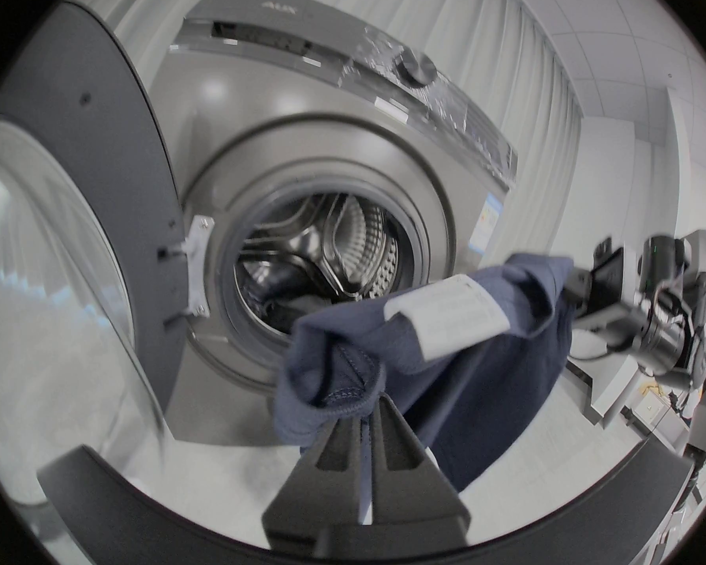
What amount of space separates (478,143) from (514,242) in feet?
4.925

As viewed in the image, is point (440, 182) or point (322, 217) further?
point (322, 217)

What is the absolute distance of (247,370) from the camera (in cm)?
30.6

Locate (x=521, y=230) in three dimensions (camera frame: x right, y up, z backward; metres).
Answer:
(1.317, 0.414, -1.286)

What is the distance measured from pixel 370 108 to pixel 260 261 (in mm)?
452

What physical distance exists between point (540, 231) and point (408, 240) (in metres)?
2.011

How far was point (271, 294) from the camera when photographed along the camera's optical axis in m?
0.582

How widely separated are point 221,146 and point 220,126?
0.023 meters

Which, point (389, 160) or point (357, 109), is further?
point (389, 160)

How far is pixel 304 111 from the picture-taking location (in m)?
0.181

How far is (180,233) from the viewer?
0.158 m

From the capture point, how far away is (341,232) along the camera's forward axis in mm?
567

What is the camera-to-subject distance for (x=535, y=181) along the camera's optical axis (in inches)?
44.24

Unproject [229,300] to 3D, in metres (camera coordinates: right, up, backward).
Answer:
(-0.166, -0.024, -0.250)

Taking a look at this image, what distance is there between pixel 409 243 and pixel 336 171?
0.504 feet

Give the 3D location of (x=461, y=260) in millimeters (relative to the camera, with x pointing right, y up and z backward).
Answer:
(206, 43, -360)

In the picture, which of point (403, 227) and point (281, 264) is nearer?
point (403, 227)

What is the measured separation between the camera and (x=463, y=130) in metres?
0.238

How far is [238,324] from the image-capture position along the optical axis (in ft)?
0.887

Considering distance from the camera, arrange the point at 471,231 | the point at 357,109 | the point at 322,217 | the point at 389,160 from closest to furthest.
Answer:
the point at 357,109 → the point at 389,160 → the point at 471,231 → the point at 322,217

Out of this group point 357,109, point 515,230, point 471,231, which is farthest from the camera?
point 515,230

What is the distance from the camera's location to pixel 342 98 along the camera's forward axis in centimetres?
18.3

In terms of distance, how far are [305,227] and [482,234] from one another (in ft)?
1.356
